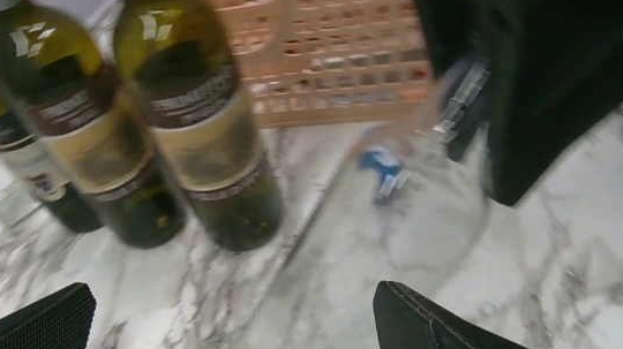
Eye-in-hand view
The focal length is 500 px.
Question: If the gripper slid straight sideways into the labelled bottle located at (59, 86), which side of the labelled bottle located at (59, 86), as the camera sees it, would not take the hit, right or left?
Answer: Left

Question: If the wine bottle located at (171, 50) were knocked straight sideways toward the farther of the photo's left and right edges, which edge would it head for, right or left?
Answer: Right

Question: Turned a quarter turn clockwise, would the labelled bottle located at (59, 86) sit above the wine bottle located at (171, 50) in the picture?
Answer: Yes

